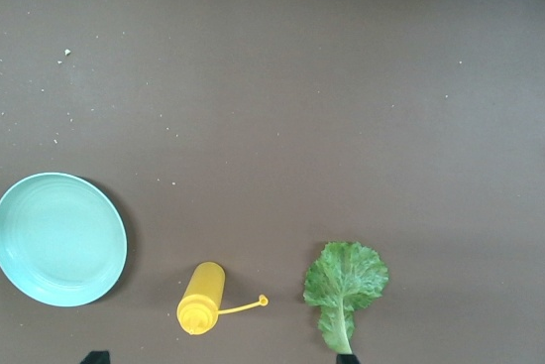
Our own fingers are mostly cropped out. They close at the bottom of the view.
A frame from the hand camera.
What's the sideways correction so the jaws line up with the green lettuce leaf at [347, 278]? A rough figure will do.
Right by 15cm.
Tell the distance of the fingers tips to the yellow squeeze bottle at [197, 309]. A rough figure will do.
27cm.
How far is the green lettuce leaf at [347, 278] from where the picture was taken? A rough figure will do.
55cm.
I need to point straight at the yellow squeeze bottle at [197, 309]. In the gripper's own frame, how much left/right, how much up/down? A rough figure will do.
Left by 5cm and down by 7cm.
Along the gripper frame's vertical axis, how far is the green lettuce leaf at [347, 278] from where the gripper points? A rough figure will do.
Down by 7cm.
